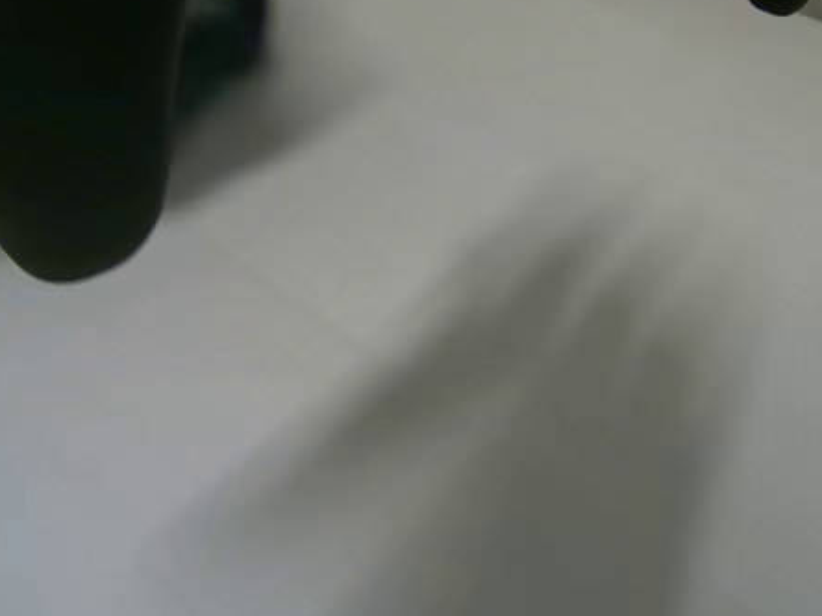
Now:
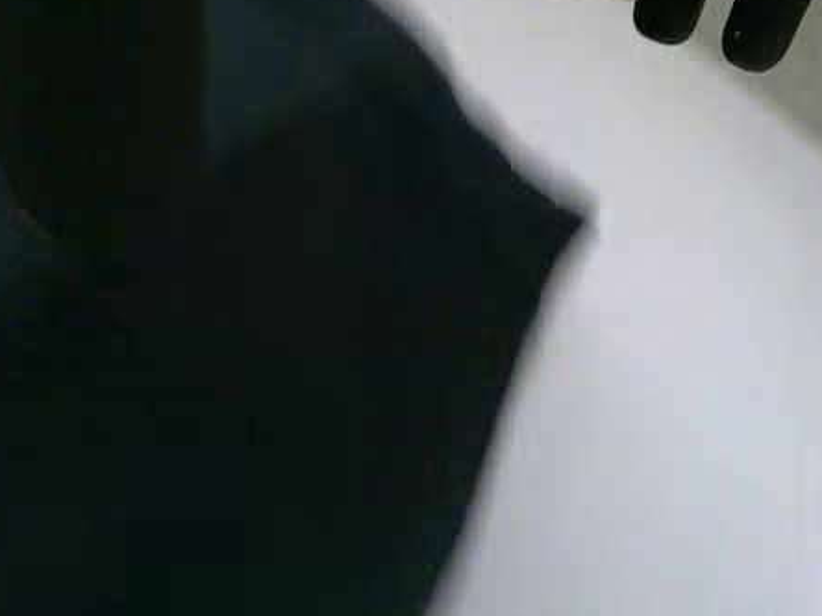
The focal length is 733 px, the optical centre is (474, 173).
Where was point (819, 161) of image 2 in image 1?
out of view
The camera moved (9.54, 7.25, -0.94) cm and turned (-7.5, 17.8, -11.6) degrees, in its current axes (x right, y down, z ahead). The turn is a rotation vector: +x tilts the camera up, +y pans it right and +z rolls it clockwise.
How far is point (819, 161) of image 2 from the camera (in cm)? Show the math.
Match in image 1: out of view, so can't triangulate
Depth by eye ≈ 66.0 cm
